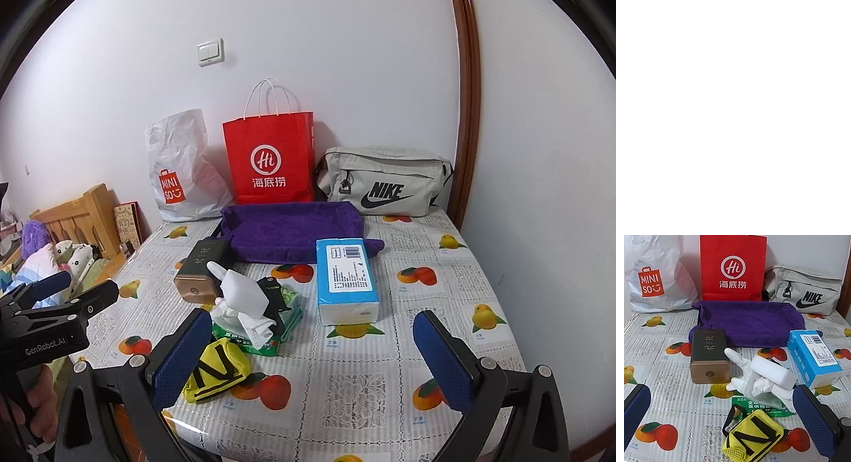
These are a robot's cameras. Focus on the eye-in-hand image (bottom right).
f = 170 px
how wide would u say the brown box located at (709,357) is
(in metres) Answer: 0.073 metres
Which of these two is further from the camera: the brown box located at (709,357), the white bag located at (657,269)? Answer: The white bag
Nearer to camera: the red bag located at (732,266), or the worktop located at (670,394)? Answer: The worktop
